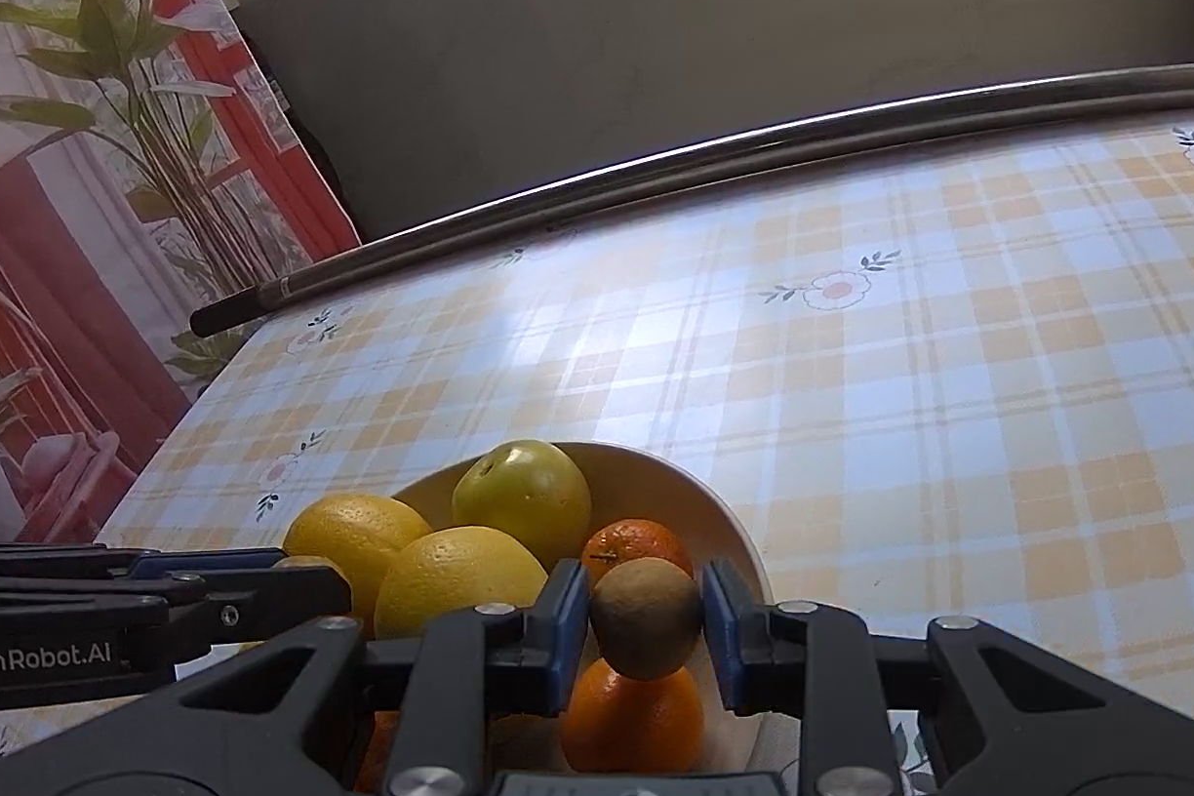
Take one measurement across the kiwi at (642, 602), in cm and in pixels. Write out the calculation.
Physical size ~ 2.2 cm
Edges: (630, 560), (664, 676)
Apparent size = sqrt((664 - 630)**2 + (676 - 560)**2) = 121 px
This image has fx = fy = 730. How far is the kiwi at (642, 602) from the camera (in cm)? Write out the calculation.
Distance = focal length * physical size / apparent size = 730 * 2.2 / 121 = 13.3 cm
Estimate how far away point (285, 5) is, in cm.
137.8
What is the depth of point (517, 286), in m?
0.451
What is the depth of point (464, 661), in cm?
7.9
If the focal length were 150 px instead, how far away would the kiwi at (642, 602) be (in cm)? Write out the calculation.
Distance = focal length * physical size / apparent size = 150 * 2.2 / 121 = 2.7 cm
